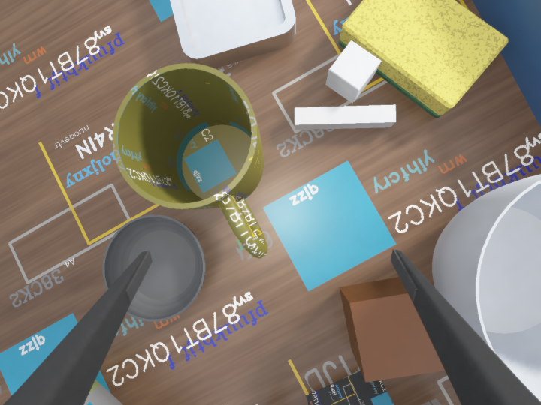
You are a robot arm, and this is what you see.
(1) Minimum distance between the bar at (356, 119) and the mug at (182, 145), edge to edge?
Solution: 3.1 cm
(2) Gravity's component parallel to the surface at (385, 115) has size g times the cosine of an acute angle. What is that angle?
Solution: 90°
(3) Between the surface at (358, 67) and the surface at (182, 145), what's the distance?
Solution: 15.1 cm
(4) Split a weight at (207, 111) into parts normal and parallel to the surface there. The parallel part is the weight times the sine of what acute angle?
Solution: 86°
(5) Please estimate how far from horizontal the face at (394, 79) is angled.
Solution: 89°
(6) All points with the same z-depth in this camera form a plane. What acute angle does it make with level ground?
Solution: 6°
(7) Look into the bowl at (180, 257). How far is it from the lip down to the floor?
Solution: 1.6 cm
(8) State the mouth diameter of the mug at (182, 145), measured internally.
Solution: 7.7 cm
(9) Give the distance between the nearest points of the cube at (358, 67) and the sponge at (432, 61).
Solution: 0.4 cm
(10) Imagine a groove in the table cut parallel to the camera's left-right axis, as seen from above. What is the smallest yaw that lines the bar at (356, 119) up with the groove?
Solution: 0°
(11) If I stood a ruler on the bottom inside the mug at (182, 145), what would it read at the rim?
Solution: 9.0 cm
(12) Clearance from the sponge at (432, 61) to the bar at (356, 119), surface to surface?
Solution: 1.7 cm
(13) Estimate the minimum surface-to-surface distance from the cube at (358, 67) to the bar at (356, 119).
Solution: 0.7 cm
